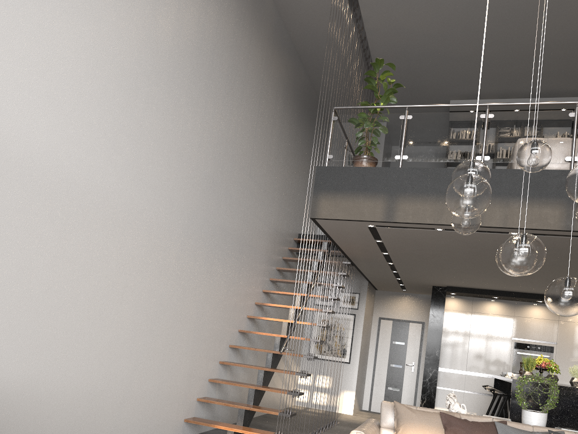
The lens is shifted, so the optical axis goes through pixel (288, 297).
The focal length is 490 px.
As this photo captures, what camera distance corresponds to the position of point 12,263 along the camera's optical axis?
325 cm

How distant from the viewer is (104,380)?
13.9 feet

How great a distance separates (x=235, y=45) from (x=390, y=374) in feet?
23.7

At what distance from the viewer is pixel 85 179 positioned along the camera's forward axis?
3.81 metres

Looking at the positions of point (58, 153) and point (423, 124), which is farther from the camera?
point (423, 124)

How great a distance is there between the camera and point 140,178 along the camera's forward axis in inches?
176

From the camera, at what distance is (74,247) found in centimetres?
376

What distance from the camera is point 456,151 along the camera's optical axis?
5216 mm

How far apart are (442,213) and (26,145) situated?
150 inches

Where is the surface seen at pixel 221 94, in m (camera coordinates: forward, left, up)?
(5.76, 0.79, 2.36)

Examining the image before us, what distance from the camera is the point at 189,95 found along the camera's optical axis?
16.7ft

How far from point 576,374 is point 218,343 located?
4.46 metres

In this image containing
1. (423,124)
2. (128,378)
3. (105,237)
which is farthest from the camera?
(423,124)

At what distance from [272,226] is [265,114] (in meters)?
1.66

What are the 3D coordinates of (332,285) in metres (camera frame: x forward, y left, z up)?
(7.26, -0.63, 0.18)

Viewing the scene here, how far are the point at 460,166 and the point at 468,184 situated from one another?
1.25 feet

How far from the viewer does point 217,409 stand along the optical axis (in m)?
6.48

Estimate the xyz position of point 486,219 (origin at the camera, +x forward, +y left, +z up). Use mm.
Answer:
(4964, -1982, 783)

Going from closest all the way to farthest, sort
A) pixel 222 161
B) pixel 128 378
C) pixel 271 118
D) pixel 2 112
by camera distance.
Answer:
pixel 2 112 < pixel 128 378 < pixel 222 161 < pixel 271 118

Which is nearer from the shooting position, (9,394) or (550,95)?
(9,394)

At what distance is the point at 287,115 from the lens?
26.0 ft

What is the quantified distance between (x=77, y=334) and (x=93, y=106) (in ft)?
5.82

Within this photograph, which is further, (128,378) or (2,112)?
(128,378)
